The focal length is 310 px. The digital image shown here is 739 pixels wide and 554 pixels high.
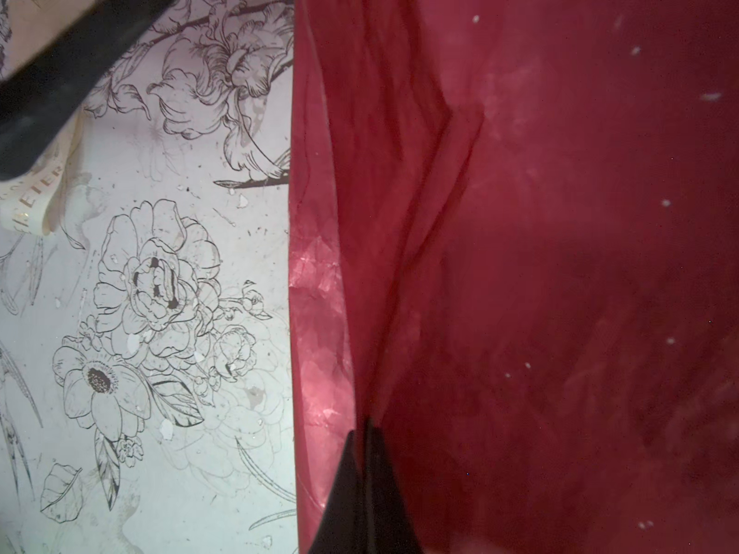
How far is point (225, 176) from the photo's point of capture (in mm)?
180

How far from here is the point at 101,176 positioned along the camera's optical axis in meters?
0.209

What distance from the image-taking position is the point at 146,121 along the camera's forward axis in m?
0.197

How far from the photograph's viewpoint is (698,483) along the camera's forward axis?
11.4 centimetres

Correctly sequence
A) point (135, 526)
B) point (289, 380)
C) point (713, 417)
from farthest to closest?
point (135, 526) > point (289, 380) > point (713, 417)

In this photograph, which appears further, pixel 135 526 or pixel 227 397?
pixel 135 526

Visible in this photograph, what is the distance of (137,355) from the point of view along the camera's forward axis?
0.202 meters

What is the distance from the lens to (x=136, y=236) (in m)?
0.201

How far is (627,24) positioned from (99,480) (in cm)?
37.1

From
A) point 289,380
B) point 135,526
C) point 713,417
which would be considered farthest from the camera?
point 135,526

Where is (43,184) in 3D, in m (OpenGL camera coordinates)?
(-0.222, 0.059, -0.204)

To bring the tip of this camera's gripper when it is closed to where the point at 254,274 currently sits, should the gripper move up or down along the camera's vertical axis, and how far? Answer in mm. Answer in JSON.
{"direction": "up", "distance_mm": 50}

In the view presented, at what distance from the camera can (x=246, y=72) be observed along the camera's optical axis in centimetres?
17.4

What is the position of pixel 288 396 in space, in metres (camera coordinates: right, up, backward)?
(-0.044, -0.061, -0.171)

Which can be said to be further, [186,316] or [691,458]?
[186,316]

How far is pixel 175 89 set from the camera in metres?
0.189

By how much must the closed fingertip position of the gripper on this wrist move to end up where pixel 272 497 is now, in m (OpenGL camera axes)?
(-0.051, -0.067, -0.080)

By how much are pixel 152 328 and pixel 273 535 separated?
0.450ft

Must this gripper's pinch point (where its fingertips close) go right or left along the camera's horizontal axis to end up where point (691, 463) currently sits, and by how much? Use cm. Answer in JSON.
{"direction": "right", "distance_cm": 11.7}

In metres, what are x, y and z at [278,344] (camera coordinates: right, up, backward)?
(-0.051, -0.035, -0.172)

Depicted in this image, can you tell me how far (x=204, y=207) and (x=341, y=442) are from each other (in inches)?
5.74

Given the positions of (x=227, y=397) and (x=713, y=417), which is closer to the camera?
(x=713, y=417)

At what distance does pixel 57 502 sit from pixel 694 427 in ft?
1.247

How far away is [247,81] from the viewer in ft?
0.573

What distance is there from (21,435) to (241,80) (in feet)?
1.006

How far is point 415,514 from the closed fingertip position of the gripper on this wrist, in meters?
0.081
